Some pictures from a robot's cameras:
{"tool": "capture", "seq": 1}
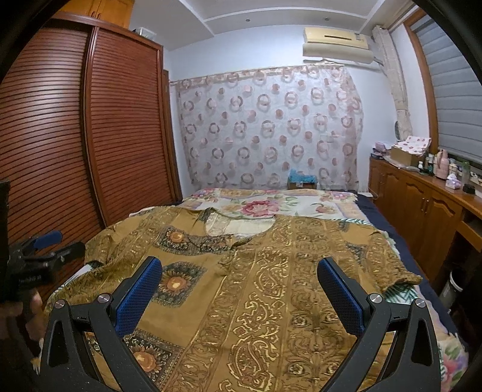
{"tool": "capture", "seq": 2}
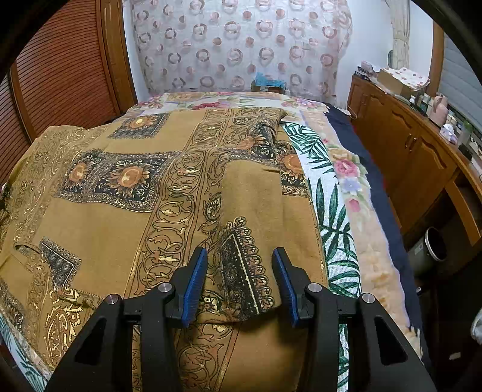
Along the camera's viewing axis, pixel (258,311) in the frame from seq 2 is 0.3 ft out.
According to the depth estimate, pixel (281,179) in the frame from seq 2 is 0.5 ft from the camera.
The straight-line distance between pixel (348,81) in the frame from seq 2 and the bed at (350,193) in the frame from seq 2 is 5.5 ft.
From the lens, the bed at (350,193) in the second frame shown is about 1.8 ft away.
